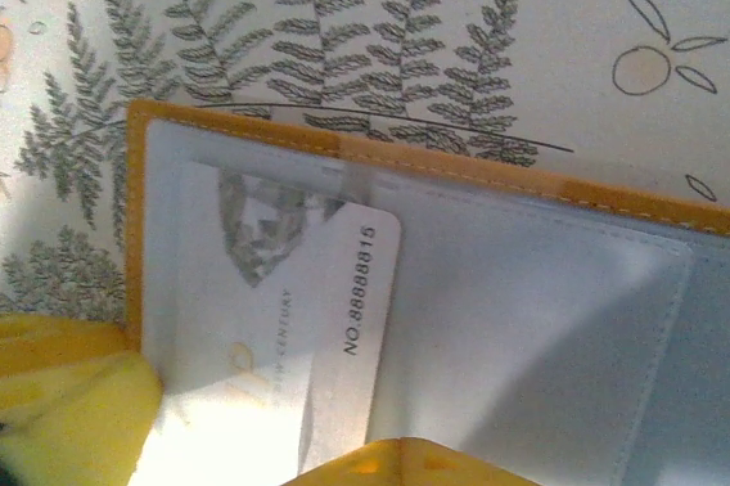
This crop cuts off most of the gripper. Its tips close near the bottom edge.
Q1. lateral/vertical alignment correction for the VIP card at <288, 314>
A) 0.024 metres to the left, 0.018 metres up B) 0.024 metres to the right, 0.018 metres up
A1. A) 0.024 metres to the left, 0.018 metres up

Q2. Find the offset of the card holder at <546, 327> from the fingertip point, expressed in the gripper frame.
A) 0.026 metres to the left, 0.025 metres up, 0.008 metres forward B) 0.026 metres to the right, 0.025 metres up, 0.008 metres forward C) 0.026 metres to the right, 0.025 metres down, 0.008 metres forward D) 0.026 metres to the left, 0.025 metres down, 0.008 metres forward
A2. B) 0.026 metres to the right, 0.025 metres up, 0.008 metres forward

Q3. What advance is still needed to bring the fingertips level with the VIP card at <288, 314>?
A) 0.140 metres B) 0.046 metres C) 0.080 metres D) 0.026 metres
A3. D) 0.026 metres

